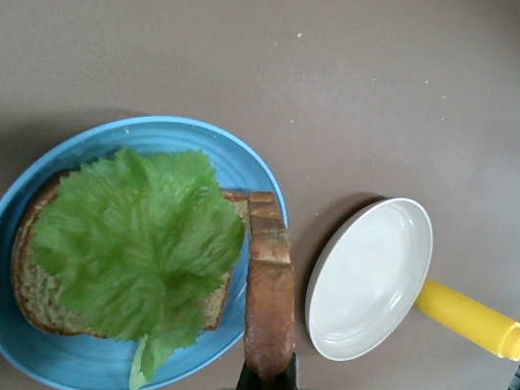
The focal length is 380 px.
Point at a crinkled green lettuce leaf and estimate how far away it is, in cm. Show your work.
Pixel: (136, 238)
Edge pixels: (68, 310), (219, 185)
Size in the image = √((219 - 68)² + (310 - 185)²) = 196 px
True size ≈ 11.7 cm
Depth = focal length × true size / size in the image = 380 × 11.7 / 196 = 22.7 cm
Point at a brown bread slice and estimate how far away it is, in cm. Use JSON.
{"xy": [37, 286], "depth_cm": 21.7}
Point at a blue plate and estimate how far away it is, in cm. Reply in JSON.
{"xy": [86, 359], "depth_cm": 26.0}
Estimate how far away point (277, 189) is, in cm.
29.3
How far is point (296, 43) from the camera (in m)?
0.29
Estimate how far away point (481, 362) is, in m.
0.89
